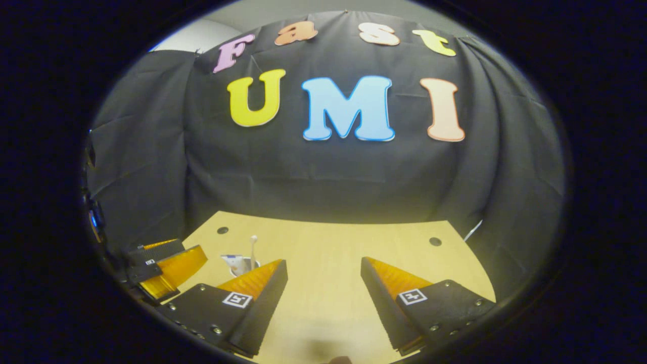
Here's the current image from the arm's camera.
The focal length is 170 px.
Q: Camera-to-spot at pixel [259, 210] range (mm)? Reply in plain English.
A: It's roughly 782 mm from the lens.
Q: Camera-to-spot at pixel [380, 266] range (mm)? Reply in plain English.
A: It's roughly 118 mm from the lens.
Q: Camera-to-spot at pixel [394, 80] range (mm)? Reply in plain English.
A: It's roughly 466 mm from the lens.
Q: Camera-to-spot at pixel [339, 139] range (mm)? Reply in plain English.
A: It's roughly 595 mm from the lens.
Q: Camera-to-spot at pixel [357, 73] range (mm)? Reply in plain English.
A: It's roughly 489 mm from the lens.
